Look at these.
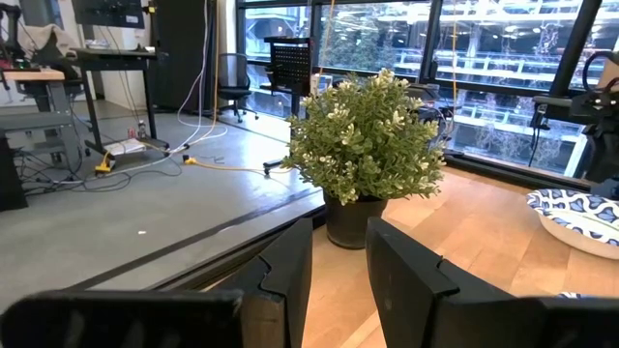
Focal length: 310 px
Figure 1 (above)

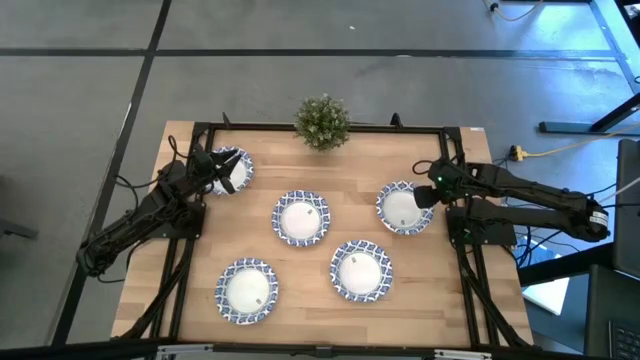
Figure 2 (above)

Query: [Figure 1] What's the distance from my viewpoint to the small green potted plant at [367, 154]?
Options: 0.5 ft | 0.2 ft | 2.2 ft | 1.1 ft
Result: 1.1 ft
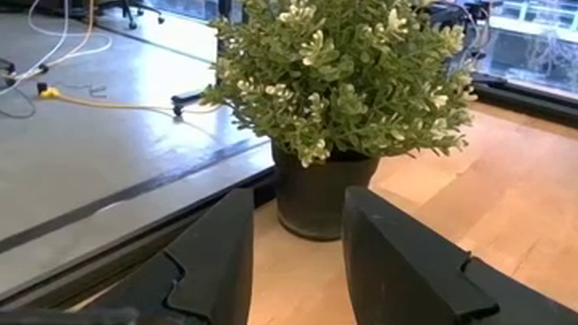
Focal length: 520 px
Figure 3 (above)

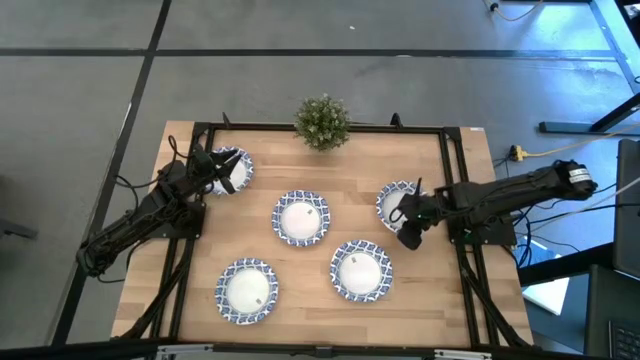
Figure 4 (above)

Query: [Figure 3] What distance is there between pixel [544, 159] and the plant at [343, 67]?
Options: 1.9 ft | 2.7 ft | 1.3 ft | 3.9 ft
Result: 1.3 ft
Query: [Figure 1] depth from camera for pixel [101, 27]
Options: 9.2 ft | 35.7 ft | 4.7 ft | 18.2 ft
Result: 9.2 ft
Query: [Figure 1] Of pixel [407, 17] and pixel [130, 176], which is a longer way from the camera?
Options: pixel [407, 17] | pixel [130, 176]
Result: pixel [407, 17]
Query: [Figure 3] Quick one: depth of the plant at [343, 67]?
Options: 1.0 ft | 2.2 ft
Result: 1.0 ft
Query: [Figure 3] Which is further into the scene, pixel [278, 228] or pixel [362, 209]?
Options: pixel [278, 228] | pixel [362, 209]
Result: pixel [278, 228]
